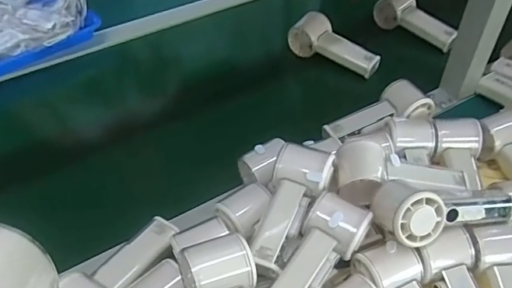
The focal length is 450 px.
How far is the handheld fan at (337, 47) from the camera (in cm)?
73.1
